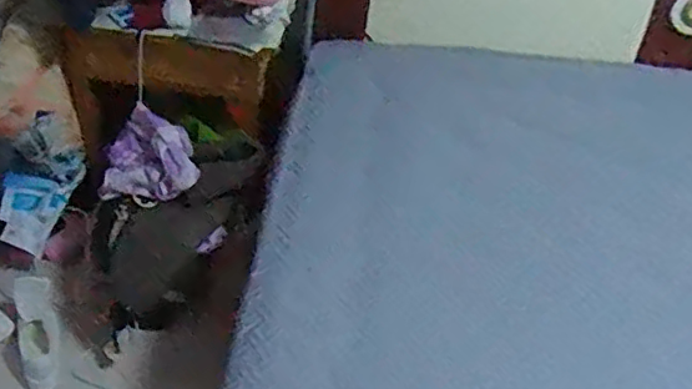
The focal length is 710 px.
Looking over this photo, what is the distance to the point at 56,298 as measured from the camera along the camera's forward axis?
172.6 centimetres

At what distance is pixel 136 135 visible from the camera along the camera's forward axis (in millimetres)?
1709

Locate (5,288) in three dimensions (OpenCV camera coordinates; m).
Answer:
(-0.874, 0.243, 1.702)

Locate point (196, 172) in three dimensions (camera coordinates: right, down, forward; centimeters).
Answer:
(-35.1, -5.1, 162.7)

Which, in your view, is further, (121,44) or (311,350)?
(121,44)

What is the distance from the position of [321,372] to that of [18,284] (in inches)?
38.88

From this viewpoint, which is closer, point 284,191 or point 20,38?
point 284,191

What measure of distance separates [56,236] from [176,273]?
378 millimetres

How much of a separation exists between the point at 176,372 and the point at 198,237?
341mm

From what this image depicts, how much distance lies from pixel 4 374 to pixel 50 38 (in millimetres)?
858

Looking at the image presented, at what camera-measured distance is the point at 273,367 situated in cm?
112.2

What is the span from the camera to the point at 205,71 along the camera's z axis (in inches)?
67.30

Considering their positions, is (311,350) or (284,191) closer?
(311,350)

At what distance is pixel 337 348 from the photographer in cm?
118.7

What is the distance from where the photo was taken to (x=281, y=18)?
164.8 centimetres

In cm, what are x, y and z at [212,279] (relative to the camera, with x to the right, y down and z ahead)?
(-34.5, 21.9, 179.4)

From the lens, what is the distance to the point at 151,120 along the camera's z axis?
5.644 feet

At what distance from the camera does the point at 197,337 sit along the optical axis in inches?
68.94

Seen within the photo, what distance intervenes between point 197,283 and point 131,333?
211 millimetres

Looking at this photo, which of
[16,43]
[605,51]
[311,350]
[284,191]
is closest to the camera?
[311,350]

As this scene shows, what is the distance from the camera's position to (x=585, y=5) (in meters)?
2.01

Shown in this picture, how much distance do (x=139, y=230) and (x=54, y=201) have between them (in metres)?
0.30

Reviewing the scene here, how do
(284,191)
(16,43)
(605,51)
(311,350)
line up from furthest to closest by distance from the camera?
(605,51) → (16,43) → (284,191) → (311,350)
